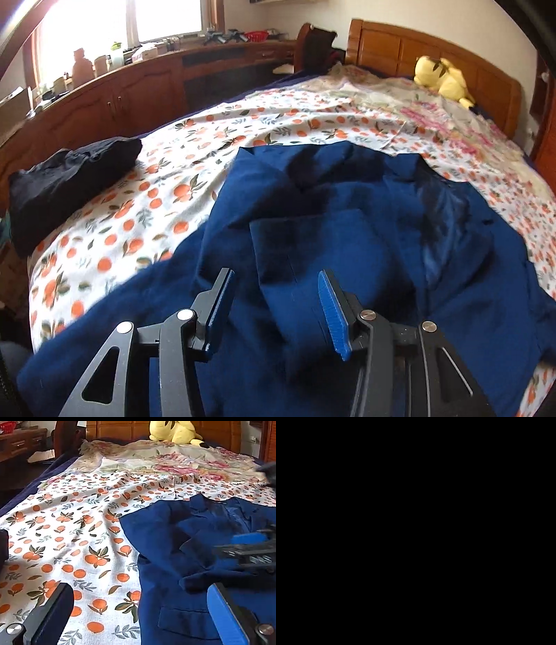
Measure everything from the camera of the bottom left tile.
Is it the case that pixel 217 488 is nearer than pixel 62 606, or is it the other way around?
pixel 62 606

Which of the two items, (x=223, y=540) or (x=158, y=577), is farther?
(x=223, y=540)

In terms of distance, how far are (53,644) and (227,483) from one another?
942mm

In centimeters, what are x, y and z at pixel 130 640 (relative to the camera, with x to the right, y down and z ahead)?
(-0.9, 12.3, 22.1)

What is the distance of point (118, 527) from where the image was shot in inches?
18.68

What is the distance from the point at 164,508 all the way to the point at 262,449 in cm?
155.8

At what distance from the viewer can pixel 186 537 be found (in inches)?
15.37

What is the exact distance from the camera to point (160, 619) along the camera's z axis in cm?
22.8

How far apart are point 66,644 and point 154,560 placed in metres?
0.188

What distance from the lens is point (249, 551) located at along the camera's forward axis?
0.205m

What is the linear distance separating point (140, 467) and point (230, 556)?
0.904 meters

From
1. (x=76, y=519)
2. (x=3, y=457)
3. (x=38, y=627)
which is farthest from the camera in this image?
(x=3, y=457)

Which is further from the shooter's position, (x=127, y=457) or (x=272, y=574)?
(x=127, y=457)

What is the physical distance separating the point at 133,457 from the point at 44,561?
1.157 metres

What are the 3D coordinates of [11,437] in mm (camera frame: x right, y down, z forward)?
(-910, -690, 1230)

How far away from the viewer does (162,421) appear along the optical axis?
4.953ft

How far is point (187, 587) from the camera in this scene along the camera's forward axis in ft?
0.946

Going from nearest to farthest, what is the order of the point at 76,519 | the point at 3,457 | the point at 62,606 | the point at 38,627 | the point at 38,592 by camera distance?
1. the point at 38,627
2. the point at 62,606
3. the point at 38,592
4. the point at 76,519
5. the point at 3,457

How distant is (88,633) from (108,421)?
183.6cm

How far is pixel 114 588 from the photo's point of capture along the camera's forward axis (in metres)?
0.309

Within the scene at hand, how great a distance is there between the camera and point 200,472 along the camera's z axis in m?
1.009

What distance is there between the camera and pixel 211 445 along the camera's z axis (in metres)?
1.622

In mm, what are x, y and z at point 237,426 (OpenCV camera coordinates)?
(953, -1026, 1711)
